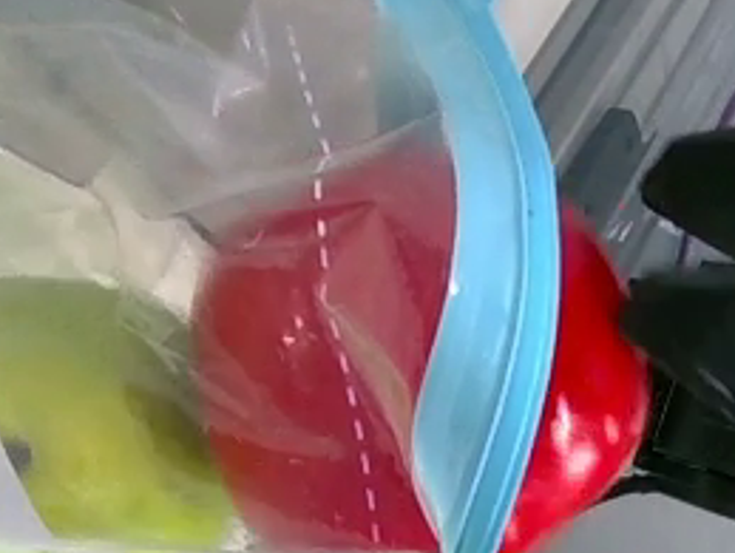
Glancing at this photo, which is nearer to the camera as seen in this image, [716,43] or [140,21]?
[140,21]

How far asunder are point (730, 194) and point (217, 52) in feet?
0.514

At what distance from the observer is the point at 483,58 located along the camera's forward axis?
15.9 cm

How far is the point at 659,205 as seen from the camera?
0.211 m

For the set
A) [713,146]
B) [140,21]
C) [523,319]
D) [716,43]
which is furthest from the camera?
[716,43]

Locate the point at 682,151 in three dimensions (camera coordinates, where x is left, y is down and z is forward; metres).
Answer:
(-0.058, -0.023, 0.204)

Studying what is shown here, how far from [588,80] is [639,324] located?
0.306 m

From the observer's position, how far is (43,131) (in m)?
0.276

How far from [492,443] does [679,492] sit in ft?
0.897

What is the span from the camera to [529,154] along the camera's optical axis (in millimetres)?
147

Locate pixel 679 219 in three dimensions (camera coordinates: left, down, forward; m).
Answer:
(-0.060, -0.011, 0.211)

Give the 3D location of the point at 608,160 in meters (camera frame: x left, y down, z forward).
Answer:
(-0.102, -0.049, 0.470)

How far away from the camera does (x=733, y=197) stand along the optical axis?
20.5 centimetres

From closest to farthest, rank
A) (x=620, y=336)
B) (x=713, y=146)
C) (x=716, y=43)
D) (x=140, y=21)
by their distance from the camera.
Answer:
(x=620, y=336) → (x=713, y=146) → (x=140, y=21) → (x=716, y=43)

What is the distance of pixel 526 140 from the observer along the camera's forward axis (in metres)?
0.149

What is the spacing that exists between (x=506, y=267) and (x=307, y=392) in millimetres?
65

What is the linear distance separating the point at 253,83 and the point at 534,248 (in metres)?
0.192

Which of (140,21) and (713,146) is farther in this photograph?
(140,21)

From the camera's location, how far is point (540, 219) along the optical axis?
0.142 meters

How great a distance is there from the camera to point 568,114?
0.451 m

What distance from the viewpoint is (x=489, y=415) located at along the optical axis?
0.137 metres

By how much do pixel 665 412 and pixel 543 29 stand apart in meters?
0.153
